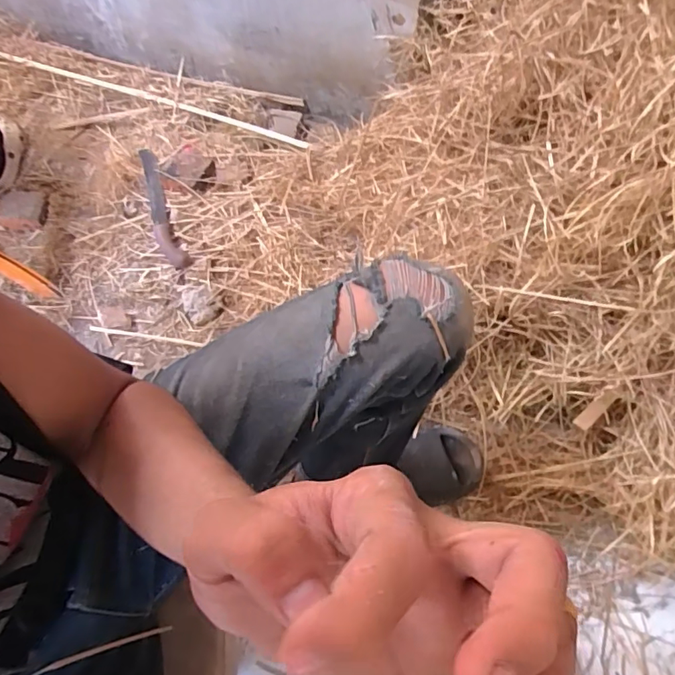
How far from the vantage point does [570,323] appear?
0.741 m

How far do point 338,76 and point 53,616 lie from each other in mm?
1162

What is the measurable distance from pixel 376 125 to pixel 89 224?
672 mm

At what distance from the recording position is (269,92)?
1.319 meters

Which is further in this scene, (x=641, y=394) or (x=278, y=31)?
(x=278, y=31)

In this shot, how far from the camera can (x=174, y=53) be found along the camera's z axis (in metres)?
1.354

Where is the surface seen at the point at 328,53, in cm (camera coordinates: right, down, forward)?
(-2.0, -63.4, 116.1)

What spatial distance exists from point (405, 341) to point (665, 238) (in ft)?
1.469

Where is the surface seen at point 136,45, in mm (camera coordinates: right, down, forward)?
(-536, -782, 1389)

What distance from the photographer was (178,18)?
1.257 m

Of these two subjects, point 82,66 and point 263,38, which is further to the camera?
point 82,66

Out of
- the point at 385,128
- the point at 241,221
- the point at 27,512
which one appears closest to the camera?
the point at 27,512

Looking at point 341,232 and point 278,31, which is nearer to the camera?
point 341,232

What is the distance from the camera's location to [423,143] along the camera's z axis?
91.3cm

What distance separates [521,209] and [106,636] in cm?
71.0

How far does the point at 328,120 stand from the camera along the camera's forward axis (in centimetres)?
131.9

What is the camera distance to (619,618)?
0.772 metres

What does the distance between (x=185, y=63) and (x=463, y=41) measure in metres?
0.778

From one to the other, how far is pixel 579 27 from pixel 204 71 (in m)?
0.968

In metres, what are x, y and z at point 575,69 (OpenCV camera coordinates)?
(0.336, -0.377, 0.732)

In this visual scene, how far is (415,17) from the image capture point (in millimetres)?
1035

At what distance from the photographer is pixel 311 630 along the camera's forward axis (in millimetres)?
133

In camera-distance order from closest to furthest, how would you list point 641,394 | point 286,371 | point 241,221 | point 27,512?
point 27,512 < point 286,371 < point 641,394 < point 241,221
